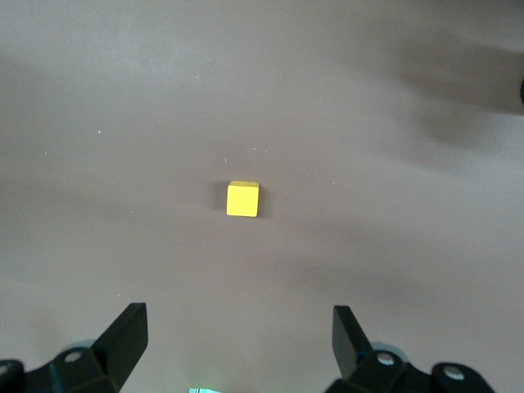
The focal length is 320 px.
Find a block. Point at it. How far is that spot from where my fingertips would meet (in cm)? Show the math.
Where the fingertips would meet: at (243, 313), depth ≈ 16.4 cm
Block: at (243, 199), depth ≈ 51.5 cm
Forward = object depth - fingertip depth = 51.5 - 16.4 = 35.1 cm
Right of the fingertips ≈ -2.2 cm
Down from the fingertips ≈ -5.7 cm
Total distance = sqrt(forward^2 + right^2 + down^2) = sqrt(35.1^2 + (-2.2)^2 + (-5.7)^2) = 35.6 cm
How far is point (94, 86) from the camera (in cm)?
52.2
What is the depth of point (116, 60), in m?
0.513
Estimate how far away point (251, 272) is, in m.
0.598
